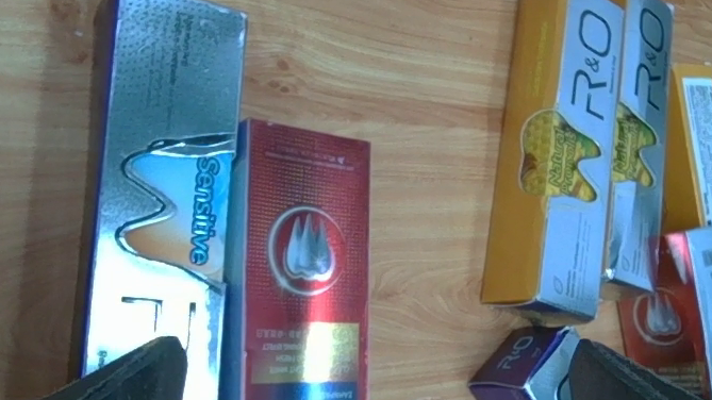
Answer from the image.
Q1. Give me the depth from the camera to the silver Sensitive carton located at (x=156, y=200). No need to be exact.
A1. 24 centimetres

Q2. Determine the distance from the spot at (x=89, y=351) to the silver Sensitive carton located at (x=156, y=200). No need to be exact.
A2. 6 centimetres

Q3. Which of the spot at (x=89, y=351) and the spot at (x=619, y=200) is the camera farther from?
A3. the spot at (x=619, y=200)

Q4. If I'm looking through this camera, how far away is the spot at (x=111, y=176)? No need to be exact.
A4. 24 centimetres

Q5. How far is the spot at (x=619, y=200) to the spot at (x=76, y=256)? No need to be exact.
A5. 28 centimetres

